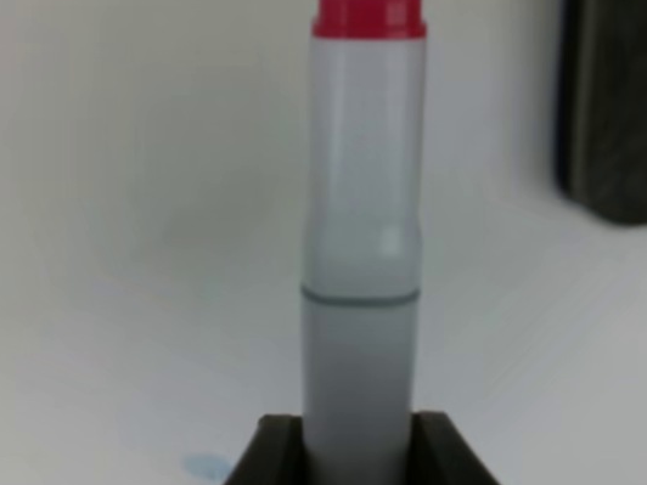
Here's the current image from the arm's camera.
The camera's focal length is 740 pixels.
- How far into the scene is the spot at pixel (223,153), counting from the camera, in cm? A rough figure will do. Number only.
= 13
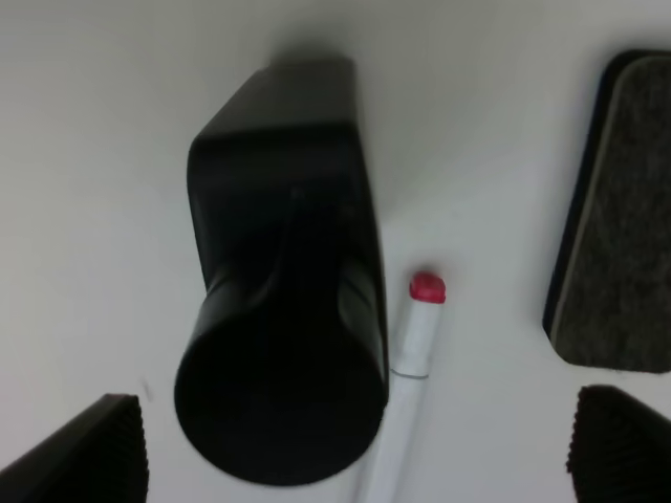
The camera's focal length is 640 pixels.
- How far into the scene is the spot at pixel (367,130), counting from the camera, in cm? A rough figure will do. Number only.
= 20
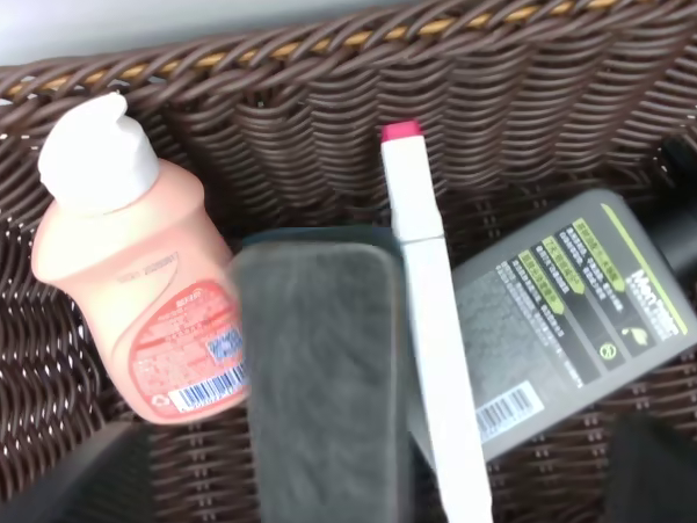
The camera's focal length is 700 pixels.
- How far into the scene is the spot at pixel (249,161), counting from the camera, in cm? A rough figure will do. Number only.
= 26
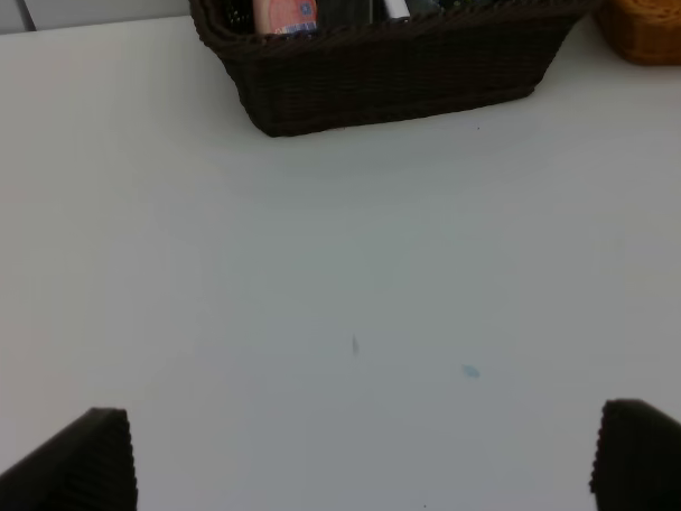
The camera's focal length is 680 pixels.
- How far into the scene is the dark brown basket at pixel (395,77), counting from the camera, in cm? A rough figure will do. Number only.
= 47
